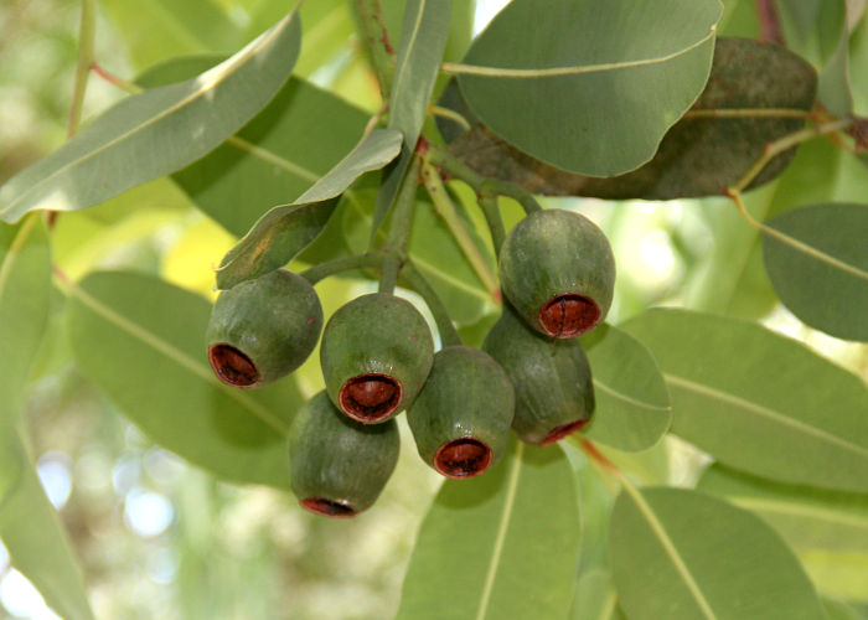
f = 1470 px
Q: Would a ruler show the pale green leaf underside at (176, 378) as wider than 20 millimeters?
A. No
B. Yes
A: B
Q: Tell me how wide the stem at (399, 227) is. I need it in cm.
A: 0.4 centimeters
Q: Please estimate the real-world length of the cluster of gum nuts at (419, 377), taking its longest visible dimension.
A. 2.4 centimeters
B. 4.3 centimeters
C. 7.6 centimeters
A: C
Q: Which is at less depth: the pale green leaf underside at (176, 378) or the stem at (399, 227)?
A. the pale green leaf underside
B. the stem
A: B
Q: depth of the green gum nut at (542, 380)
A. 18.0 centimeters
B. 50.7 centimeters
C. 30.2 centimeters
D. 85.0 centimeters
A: C
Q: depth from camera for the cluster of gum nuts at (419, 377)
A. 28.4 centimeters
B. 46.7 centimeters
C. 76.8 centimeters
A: A
